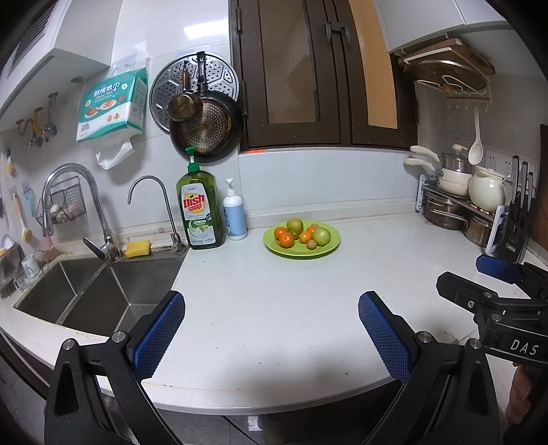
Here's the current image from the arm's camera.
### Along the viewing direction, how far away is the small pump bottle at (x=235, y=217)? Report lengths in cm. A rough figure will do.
61 cm

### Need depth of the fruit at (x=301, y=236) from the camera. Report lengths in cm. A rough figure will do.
58 cm

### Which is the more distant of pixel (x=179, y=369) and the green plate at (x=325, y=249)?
the green plate at (x=325, y=249)

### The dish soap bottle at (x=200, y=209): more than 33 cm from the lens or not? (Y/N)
Y

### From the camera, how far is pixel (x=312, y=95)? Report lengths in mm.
637 mm

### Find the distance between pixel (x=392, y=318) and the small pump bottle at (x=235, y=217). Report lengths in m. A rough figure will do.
0.56 m

